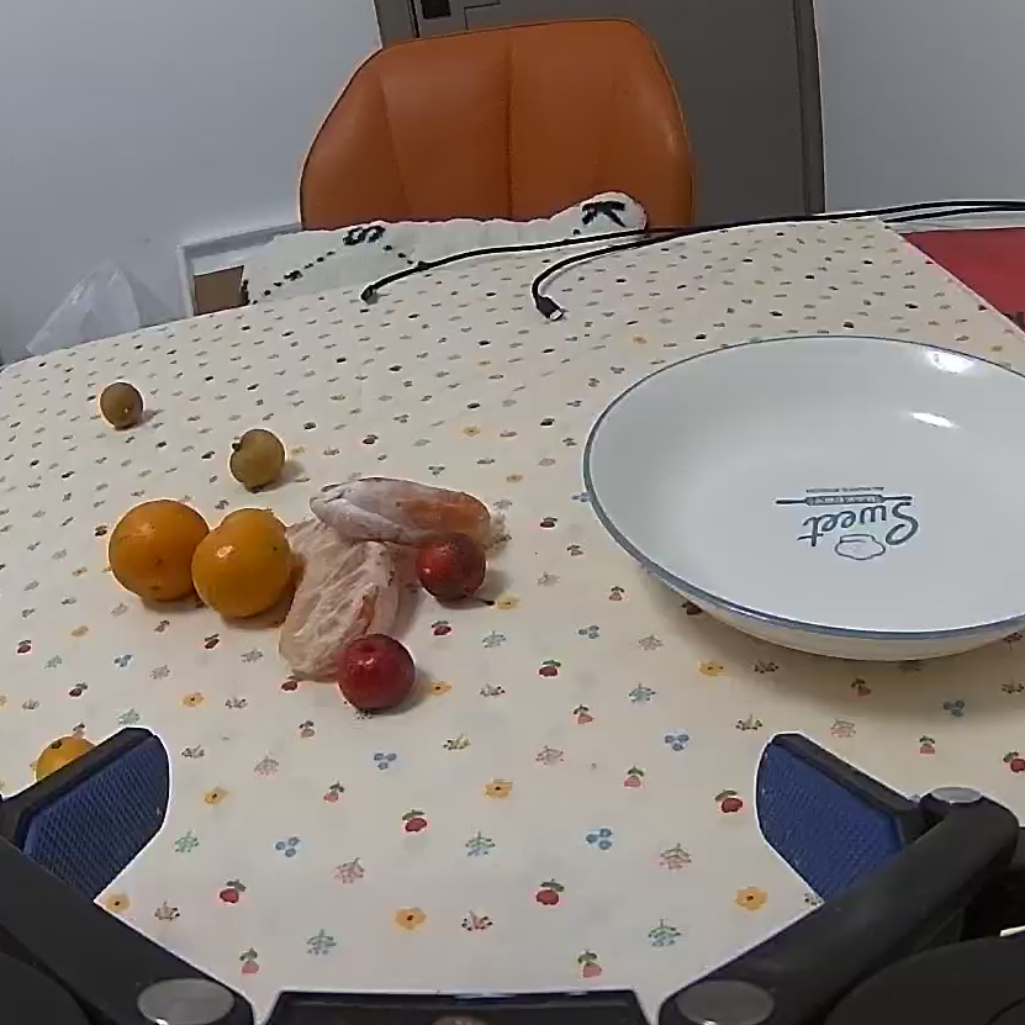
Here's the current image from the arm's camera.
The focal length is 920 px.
### Which direction, left or right, would you tug the white plate @ (846, 496) to get it farther from the middle of the image?
Right.

### Would you need to add to the white plate @ (846, 496)'s x-coordinate to reach the centre's x?
No.

